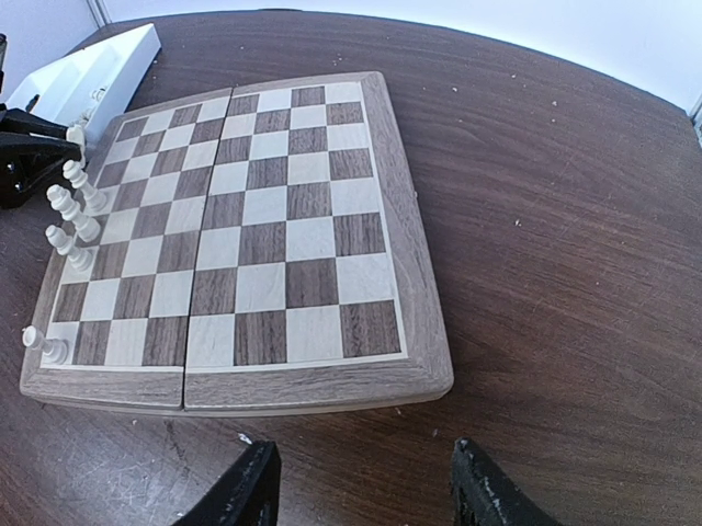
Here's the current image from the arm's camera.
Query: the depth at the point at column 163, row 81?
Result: Approx. 39.2cm
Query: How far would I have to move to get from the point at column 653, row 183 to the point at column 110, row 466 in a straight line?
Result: Approx. 50.2cm
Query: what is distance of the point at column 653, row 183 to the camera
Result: Approx. 27.9cm
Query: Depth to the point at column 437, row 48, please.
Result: Approx. 39.7cm
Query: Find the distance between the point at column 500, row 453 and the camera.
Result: Approx. 17.8cm
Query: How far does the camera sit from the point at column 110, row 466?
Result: Approx. 17.4cm
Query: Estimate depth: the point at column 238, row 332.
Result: Approx. 19.5cm
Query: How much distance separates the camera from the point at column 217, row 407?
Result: Approx. 17.4cm
